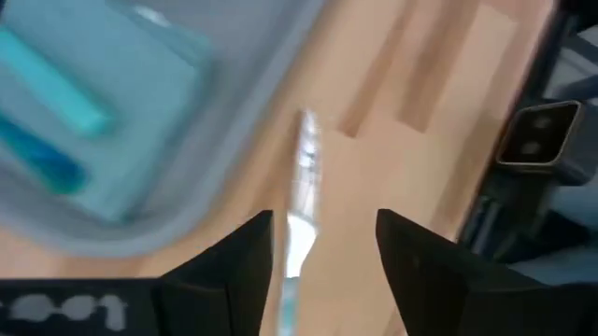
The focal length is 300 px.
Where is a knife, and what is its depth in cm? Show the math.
Location: (304, 168)
Opposite edges: (287, 222), (318, 225)
Span in pixels = sqrt((318 - 287)^2 + (225 - 222)^2) = 31 px
Real span ≈ 2.1 cm
Depth = focal length * real span / span in pixels = 300 * 2.1 / 31 = 20.3 cm
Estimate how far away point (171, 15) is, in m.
0.20
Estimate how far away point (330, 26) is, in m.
0.21
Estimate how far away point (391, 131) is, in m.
0.21
